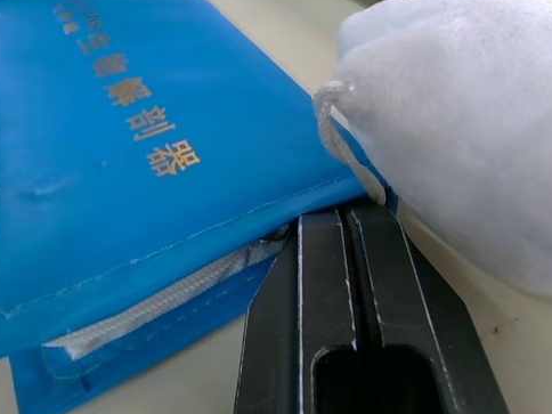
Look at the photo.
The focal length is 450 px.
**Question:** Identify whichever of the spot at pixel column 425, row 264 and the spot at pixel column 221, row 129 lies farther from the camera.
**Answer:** the spot at pixel column 221, row 129

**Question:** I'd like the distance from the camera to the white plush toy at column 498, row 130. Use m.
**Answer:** 0.061m

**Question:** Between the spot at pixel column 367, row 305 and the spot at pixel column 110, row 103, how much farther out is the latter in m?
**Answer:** 0.062m

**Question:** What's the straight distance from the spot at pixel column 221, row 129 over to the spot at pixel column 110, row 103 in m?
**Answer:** 0.036m

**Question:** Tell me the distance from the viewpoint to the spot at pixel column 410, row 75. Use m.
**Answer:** 0.069m

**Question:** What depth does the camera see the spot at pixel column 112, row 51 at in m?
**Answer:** 0.144m

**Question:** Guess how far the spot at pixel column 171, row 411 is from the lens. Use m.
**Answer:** 0.087m

